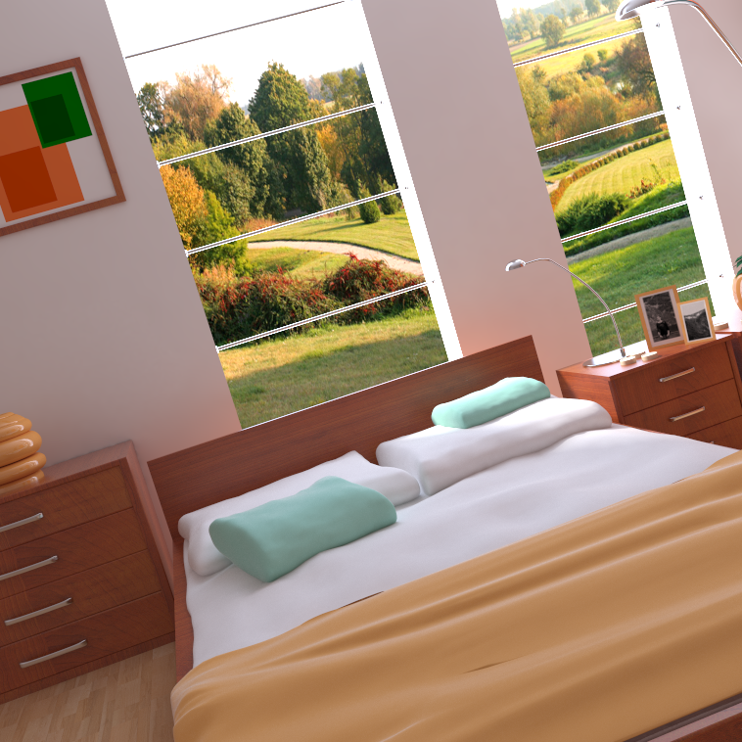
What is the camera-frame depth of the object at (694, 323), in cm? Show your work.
Edges: (692, 299), (701, 342)
Actual size across the view ≈ 13.8 cm
Size in the image = √((701 − 692)² + (342 − 299)²) = 44 px
Focal length ≈ 870 px
Depth = focal length × actual size ÷ size in the image = 870 × 13.8 ÷ 44 = 272.9 cm
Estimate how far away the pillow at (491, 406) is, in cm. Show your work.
Edges: (434, 425), (542, 382)
Actual size across the view ≈ 38.1 cm
Size in the image = √((542 − 434)² + (425 − 382)²) = 116 px
Depth = focal length × actual size ÷ size in the image = 870 × 38.1 ÷ 116 = 285.8 cm
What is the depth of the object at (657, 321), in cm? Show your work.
Edges: (656, 289), (670, 345)
Actual size across the view ≈ 19.1 cm
Size in the image = √((670 − 656)² + (345 − 289)²) = 58 px
Depth = focal length × actual size ÷ size in the image = 870 × 19.1 ÷ 58 = 286.5 cm
